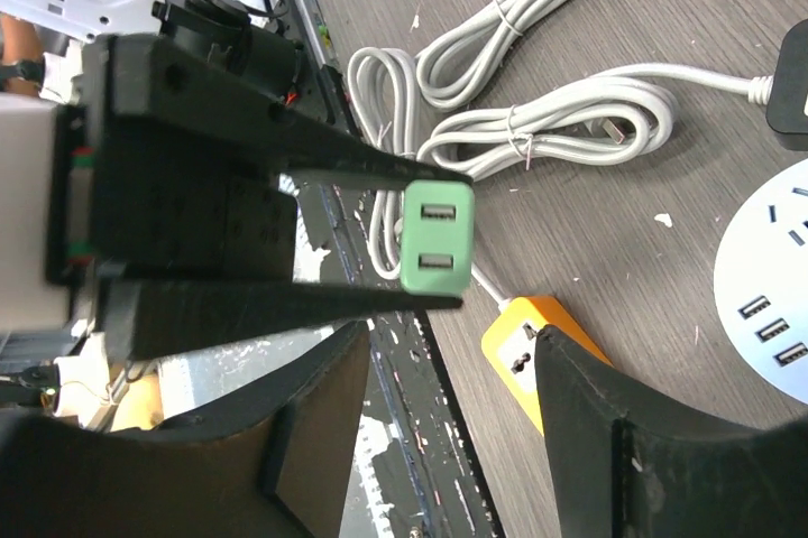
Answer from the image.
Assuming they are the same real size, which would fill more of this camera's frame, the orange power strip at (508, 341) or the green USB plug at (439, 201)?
The green USB plug
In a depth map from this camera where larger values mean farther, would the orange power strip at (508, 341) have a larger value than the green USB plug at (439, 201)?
Yes
